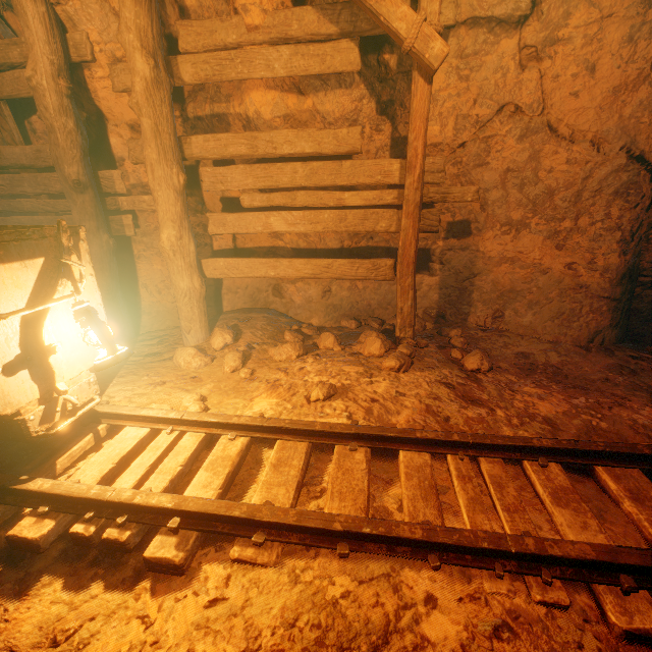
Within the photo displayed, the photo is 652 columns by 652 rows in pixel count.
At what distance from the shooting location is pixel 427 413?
105 inches

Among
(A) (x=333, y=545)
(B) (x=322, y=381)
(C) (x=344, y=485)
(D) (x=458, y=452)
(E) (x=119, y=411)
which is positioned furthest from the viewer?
(B) (x=322, y=381)

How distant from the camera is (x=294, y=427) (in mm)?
2281

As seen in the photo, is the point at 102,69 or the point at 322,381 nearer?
the point at 322,381

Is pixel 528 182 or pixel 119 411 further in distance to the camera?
pixel 528 182

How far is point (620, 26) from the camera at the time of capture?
291 cm

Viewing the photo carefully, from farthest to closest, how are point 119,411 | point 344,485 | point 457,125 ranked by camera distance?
point 457,125 → point 119,411 → point 344,485

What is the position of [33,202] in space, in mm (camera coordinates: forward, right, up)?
(4105, -3689, 1559)

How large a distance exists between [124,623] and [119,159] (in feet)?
15.3

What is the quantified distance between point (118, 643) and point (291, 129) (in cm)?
396

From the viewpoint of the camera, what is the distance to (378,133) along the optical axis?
12.1 ft

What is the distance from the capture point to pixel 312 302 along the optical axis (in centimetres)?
474

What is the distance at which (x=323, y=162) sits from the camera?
136 inches

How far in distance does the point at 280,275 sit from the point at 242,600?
3.14 m

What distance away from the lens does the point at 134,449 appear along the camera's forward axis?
2.29 metres

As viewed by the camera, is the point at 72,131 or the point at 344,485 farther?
the point at 72,131

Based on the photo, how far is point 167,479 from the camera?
1.98 m

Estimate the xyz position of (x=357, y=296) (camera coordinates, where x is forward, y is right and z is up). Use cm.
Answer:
(472, 45, 42)

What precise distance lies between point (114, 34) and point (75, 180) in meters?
1.55

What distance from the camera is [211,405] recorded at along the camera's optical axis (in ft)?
9.80

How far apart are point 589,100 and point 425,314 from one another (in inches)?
106

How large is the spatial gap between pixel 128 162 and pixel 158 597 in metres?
4.55

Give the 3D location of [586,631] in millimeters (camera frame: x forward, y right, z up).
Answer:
(1301, 1039, -1217)
